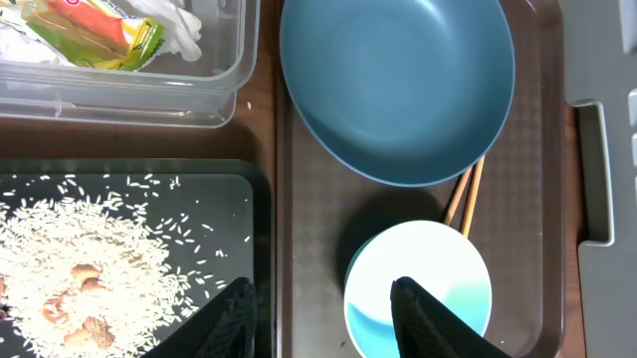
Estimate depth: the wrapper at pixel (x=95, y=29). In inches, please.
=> Around 6.9 inches.
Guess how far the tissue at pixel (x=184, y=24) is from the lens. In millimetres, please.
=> That's 203 millimetres.
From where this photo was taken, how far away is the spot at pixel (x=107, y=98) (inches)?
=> 8.9 inches from the camera.
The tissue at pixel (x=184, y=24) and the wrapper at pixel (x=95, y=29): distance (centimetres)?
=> Close to 4.9 centimetres.
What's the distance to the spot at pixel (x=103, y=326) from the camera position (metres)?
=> 0.224 metres or so.
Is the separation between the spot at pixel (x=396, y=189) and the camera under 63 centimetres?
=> yes
